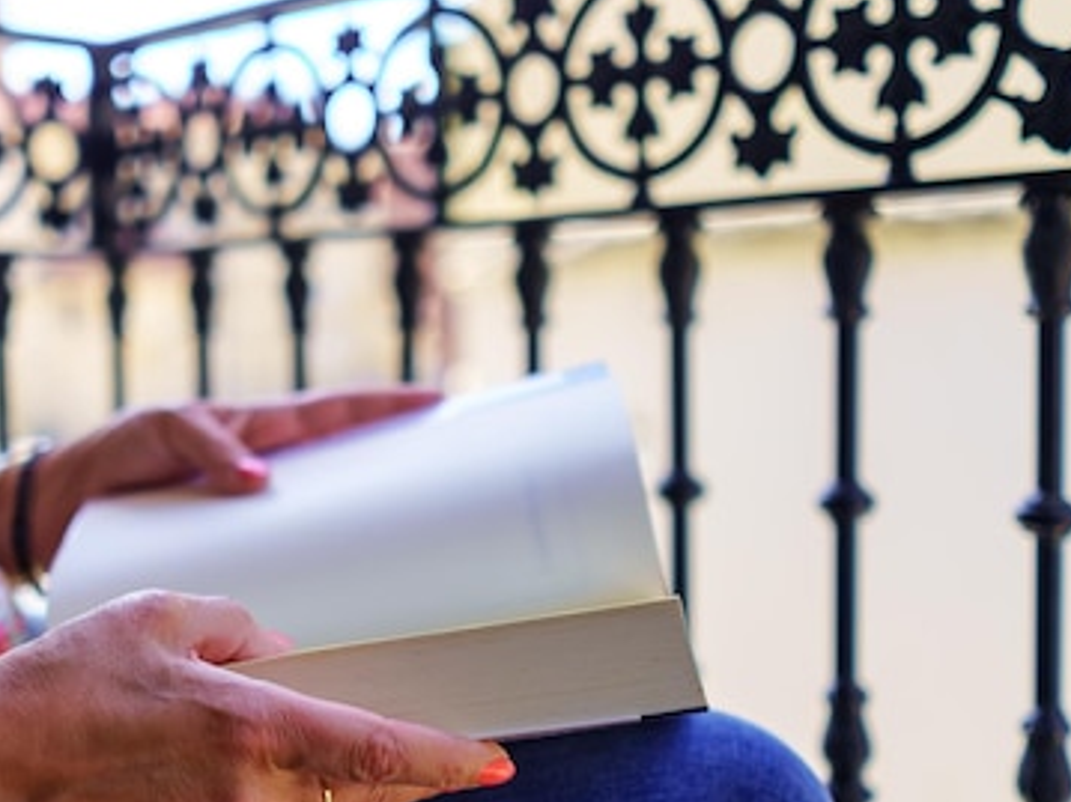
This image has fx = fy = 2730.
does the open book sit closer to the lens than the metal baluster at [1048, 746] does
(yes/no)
Yes.

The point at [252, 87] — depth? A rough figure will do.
1765 mm.

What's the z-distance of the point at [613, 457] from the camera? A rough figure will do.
1112 mm.

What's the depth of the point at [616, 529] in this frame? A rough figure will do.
1073 mm.

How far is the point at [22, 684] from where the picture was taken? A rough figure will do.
985 mm.

